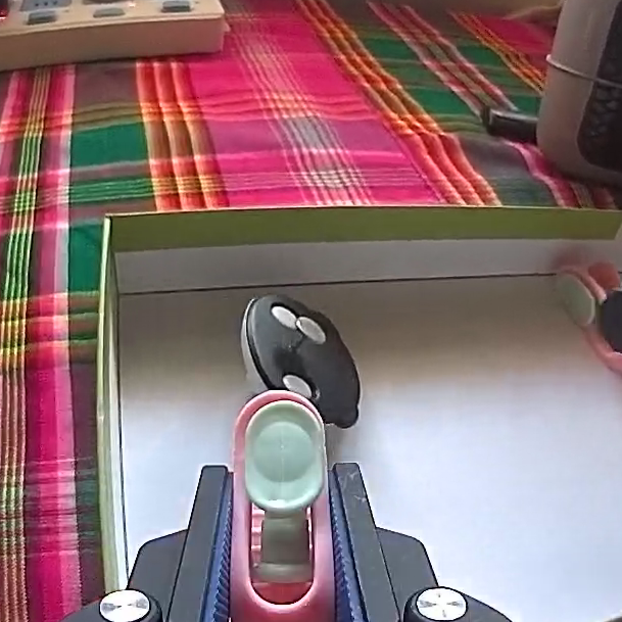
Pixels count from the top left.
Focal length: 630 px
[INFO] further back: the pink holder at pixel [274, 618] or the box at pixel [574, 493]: the box
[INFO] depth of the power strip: 33.8 cm
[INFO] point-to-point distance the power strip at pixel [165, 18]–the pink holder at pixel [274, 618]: 33.9 cm
